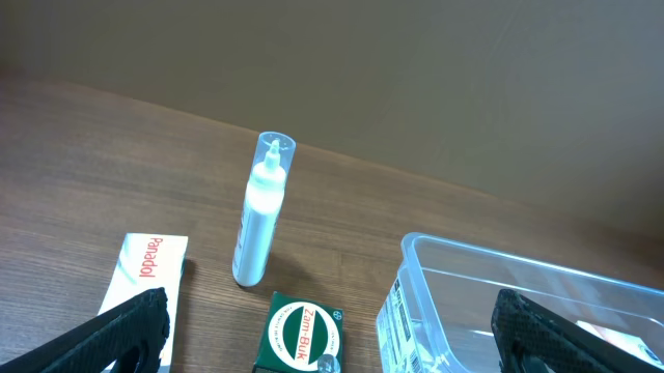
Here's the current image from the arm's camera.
Report the depth value at the bottle. Round it. Write numbers in words.
Answer:
Twenty-six centimetres
Determine the physical width of the bottle. Round it. Write numbers in words.
Answer:
Three centimetres
